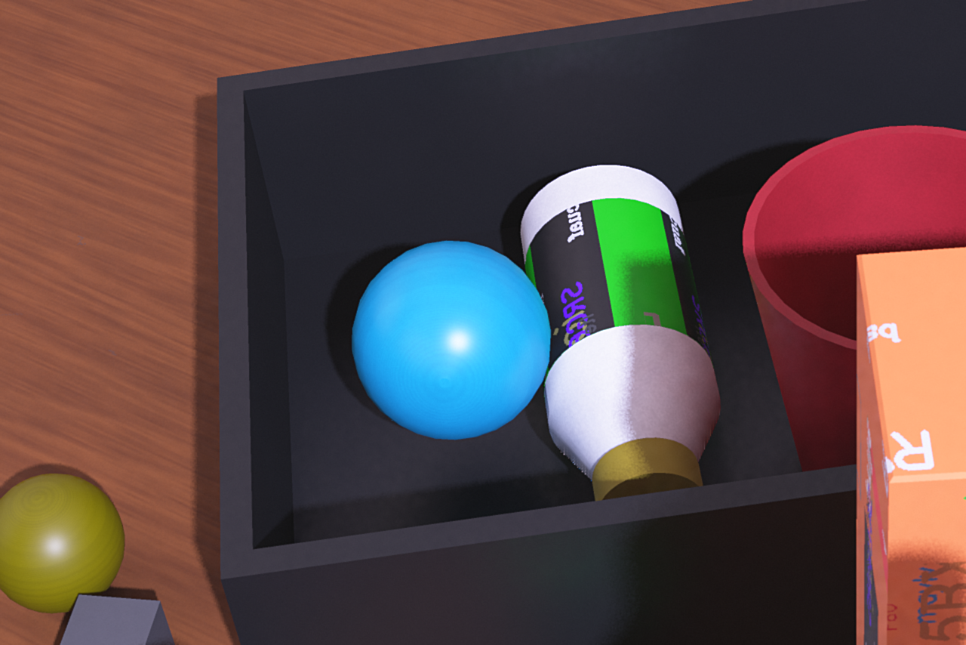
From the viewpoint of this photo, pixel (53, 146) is 82.1 cm away.
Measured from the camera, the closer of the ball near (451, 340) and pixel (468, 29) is the ball near (451, 340).
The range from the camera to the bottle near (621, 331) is 65.1 cm.
